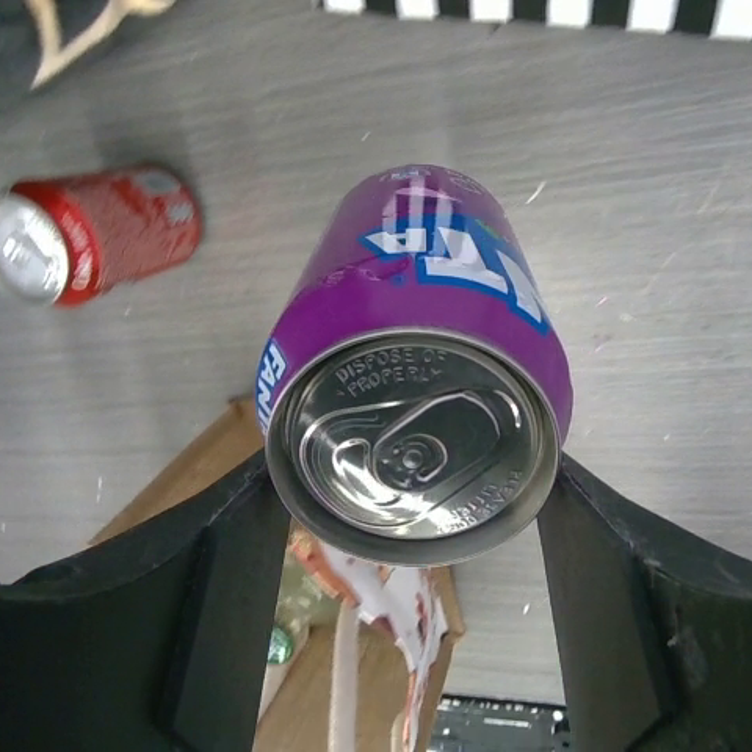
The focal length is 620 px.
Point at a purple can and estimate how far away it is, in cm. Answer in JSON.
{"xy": [415, 337], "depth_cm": 10.3}
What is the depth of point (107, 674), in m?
0.060
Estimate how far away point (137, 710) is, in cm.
6.8
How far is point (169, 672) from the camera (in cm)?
7.4
